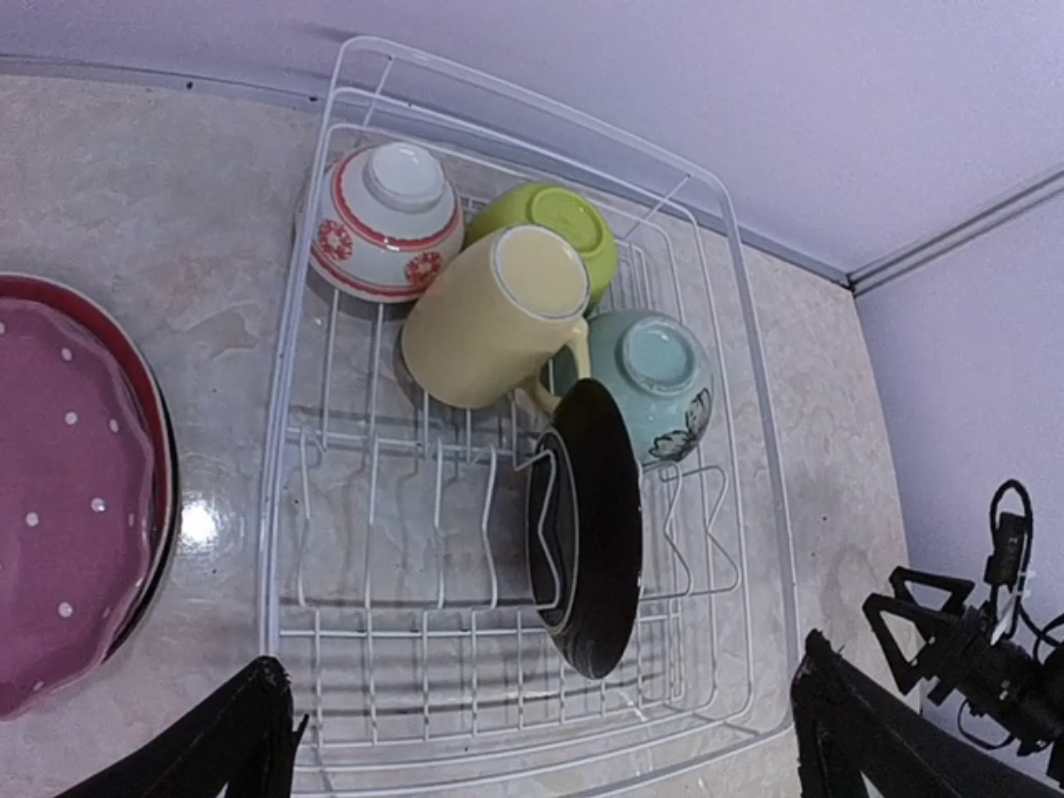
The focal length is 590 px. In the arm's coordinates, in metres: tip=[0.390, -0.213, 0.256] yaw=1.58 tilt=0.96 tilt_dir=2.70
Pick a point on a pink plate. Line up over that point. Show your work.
Pink plate: pixel (75, 448)
Where the gripper would land: (308, 637)
Error right in the picture ≈ -0.130 m
Error up in the picture ≈ 0.075 m
Picture right, in the arm's axes = (cos(yaw), sin(yaw)) = (cos(1.58), sin(1.58)) = (-0.009, 1.000)
Picture up, in the arm's axes = (-sin(yaw), cos(yaw)) = (-1.000, -0.009)
Move = error right * picture right + error up * picture up = -0.130 * (-0.009, 1.000) + 0.075 * (-1.000, -0.009) = (-0.074, -0.131) m
Target = tip + move = (0.390, -0.213) + (-0.074, -0.131) = (0.316, -0.344) m
Distance to move = sqrt((-0.074)^2 + (-0.131)^2) = 0.150 m
Already lined up (within 0.02 m)? 0.150 >= 0.02, so no
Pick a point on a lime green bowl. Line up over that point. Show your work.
Lime green bowl: pixel (549, 206)
Where the gripper would land: (308, 637)
Error right in the picture ≈ 0.117 m
Error up in the picture ≈ 0.272 m
Picture right, in the arm's axes = (cos(yaw), sin(yaw)) = (cos(1.58), sin(1.58)) = (-0.009, 1.000)
Picture up, in the arm's axes = (-sin(yaw), cos(yaw)) = (-1.000, -0.009)
Move = error right * picture right + error up * picture up = 0.117 * (-0.009, 1.000) + 0.272 * (-1.000, -0.009) = (-0.273, 0.115) m
Target = tip + move = (0.390, -0.213) + (-0.273, 0.115) = (0.117, -0.098) m
Distance to move = sqrt((-0.273)^2 + 0.115^2) = 0.296 m
Already lined up (within 0.02 m)? 0.296 >= 0.02, so no
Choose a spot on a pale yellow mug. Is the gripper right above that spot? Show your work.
Pale yellow mug: pixel (496, 315)
Where the gripper would land: (308, 637)
Error right in the picture ≈ 0.057 m
Error up in the picture ≈ 0.152 m
Picture right, in the arm's axes = (cos(yaw), sin(yaw)) = (cos(1.58), sin(1.58)) = (-0.009, 1.000)
Picture up, in the arm's axes = (-sin(yaw), cos(yaw)) = (-1.000, -0.009)
Move = error right * picture right + error up * picture up = 0.057 * (-0.009, 1.000) + 0.152 * (-1.000, -0.009) = (-0.153, 0.056) m
Target = tip + move = (0.390, -0.213) + (-0.153, 0.056) = (0.237, -0.157) m
Distance to move = sqrt((-0.153)^2 + 0.056^2) = 0.163 m
Lined up (within 0.02 m)? 0.163 >= 0.02, so no
